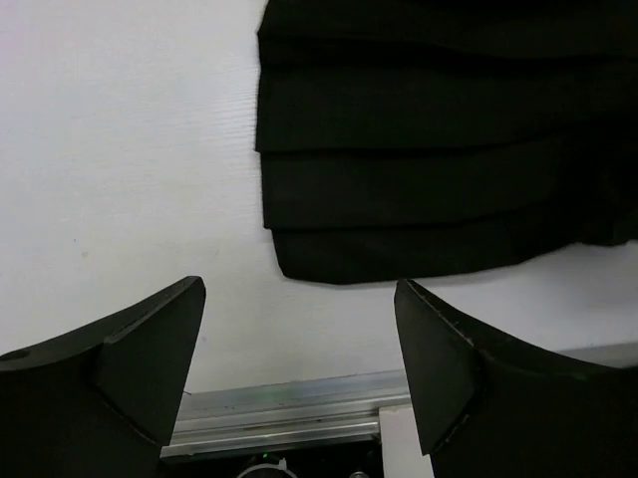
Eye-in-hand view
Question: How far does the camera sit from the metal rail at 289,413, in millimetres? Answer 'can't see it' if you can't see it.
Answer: 334 millimetres.

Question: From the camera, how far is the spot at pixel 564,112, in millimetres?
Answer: 308 millimetres.

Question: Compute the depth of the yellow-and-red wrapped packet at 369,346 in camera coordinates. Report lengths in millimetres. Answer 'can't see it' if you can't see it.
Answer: can't see it

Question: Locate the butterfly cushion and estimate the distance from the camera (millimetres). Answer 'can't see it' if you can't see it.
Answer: can't see it

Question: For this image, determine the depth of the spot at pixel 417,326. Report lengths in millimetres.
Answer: 118 millimetres.

